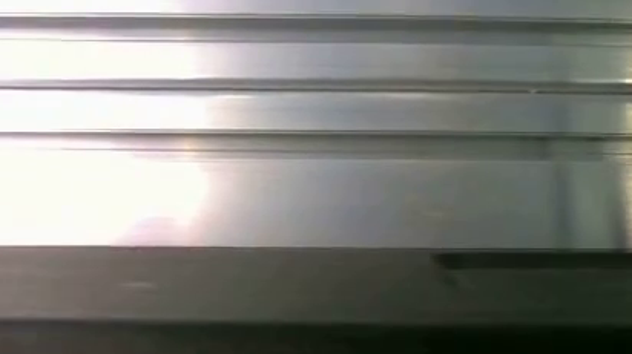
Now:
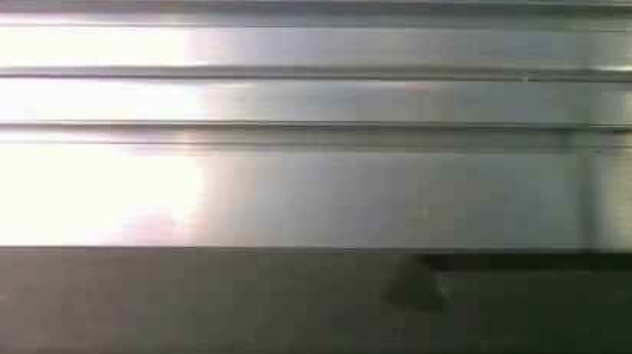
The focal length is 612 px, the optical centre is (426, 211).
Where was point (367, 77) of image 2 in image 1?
[371, 92]
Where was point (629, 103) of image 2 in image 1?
[629, 113]
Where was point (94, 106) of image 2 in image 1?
[99, 119]
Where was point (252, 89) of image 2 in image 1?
[257, 101]
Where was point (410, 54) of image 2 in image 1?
[413, 70]
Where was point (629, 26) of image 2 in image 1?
[630, 42]
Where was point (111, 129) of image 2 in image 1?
[115, 142]
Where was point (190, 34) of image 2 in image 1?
[197, 49]
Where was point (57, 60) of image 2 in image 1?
[64, 73]
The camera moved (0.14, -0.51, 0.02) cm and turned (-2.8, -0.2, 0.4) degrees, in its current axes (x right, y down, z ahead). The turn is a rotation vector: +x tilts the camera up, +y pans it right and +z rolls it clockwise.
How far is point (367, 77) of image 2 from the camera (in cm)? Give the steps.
Same point in image 1: (371, 92)
Lens distortion: small
Corrected for the turn = (371, 92) rotated by (2.8, 0.2, -0.4) degrees = (372, 61)
Parallax in y = 61 − 77 = -16 px
Pixels from centre = 61 − 211 = -150 px
Depth = (focal length × move down − pixels from centre × move ahead) / parallax = (612 × (-0.51) − (-150) × 0.02) / (-16) = (-312.12 − (-3)) / (-16) = -309.12 / (-16) = 19.3 cm
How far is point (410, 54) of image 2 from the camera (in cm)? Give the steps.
Same point in image 1: (413, 70)
Lens distortion: small
Corrected for the turn = (413, 70) rotated by (2.8, 0.2, -0.4) degrees = (414, 38)
Parallax in y = 38 − 54 = -16 px
Pixels from centre = 38 − 211 = -173 px
Depth = (focal length × move down − pixels from centre × move ahead) / parallax = (612 × (-0.51) − (-173) × 0.02) / (-16) = (-312.12 − (-3.46)) / (-16) = -308.66 / (-16) = 19.3 cm
